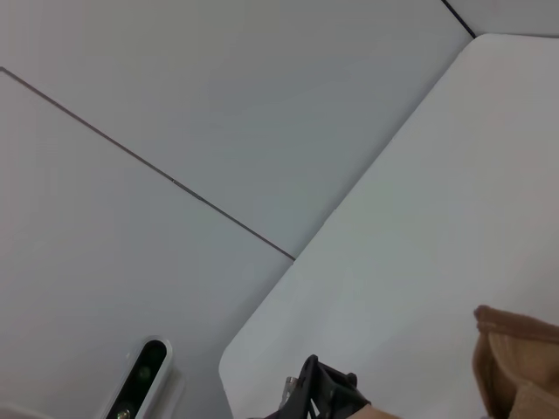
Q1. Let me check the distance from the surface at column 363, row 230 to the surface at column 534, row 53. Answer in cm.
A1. Roughly 28.5 cm in a straight line.

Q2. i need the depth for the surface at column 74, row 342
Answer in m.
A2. It's 0.716 m away.

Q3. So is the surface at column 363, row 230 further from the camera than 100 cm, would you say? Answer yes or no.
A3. no

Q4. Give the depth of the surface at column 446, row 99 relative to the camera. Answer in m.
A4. Approximately 0.692 m.

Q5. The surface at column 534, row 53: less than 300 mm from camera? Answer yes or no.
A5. no

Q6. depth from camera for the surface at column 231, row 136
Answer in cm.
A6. The depth is 67.6 cm.

